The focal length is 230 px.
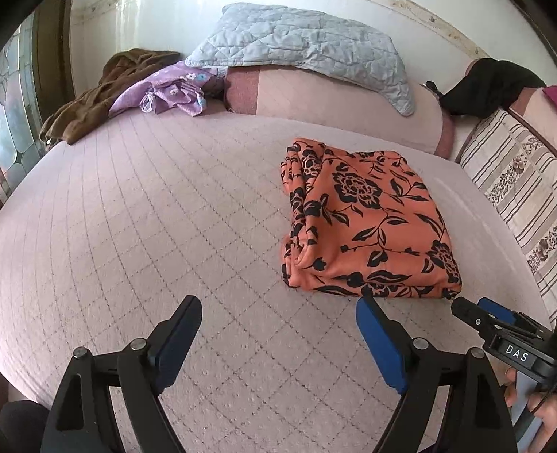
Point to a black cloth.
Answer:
(486,85)

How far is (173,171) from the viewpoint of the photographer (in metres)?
0.330

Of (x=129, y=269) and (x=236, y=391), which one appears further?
(x=129, y=269)

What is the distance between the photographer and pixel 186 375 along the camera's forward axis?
142mm

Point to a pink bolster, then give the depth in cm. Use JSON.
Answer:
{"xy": [333, 103], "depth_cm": 55.5}

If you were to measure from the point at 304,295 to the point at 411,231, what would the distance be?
15.4cm

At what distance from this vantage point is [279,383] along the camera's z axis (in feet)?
0.494

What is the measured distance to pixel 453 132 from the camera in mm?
583

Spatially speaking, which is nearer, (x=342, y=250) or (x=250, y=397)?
(x=250, y=397)

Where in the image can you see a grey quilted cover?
[297,45]

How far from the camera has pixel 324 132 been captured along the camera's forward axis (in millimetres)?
555

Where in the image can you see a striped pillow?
[515, 191]

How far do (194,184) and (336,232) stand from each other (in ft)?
0.720

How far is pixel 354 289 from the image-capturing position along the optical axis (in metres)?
0.210

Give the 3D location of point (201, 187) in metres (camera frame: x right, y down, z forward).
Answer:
(-0.112, -0.058, 0.311)

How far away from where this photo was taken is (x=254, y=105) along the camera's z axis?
57.0 centimetres

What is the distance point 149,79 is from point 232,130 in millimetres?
290

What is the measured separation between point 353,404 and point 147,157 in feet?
1.546

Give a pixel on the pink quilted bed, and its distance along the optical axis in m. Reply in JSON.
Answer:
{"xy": [150, 224], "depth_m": 0.247}

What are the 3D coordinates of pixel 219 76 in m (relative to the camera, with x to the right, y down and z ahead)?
(-0.165, -0.423, 0.508)

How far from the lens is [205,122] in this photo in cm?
48.8

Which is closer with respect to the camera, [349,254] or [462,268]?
[349,254]

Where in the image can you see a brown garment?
[95,96]
